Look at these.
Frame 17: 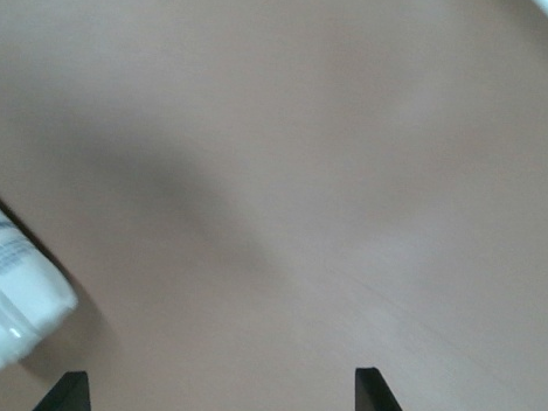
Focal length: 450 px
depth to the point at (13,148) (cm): 33.9
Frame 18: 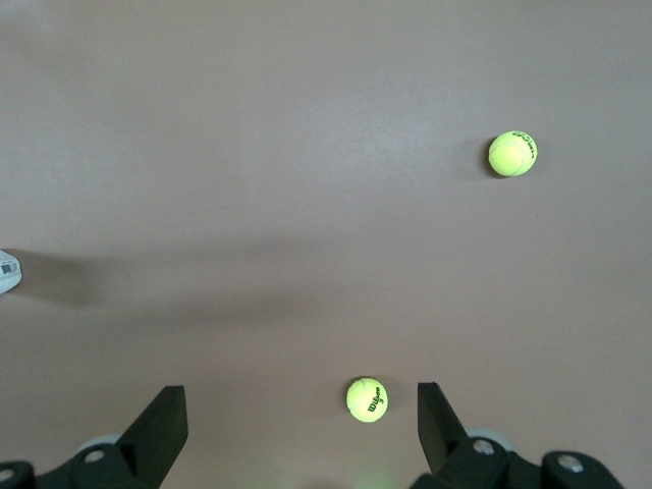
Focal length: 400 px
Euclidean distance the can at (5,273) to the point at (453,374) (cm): 76.1
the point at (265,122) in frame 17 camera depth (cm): 35.0
